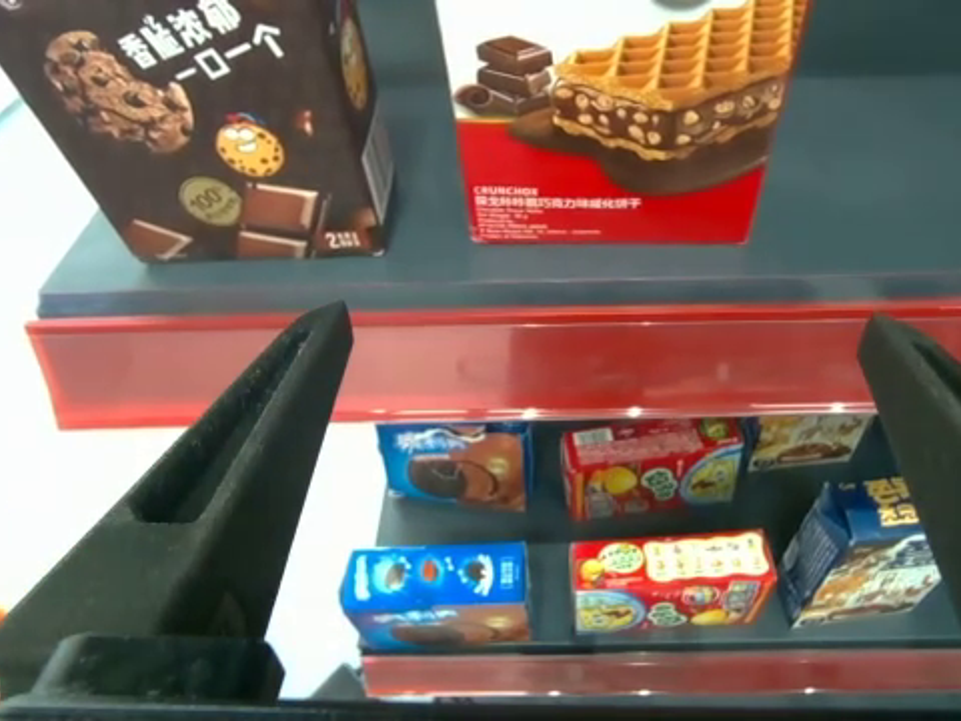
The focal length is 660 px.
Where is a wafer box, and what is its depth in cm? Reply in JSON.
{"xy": [617, 93], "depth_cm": 17.5}
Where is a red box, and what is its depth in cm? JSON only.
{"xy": [643, 467], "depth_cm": 52.3}
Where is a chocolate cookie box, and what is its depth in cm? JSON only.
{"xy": [203, 99], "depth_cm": 17.2}
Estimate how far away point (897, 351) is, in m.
0.114
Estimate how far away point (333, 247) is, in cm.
21.6
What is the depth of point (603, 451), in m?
0.512
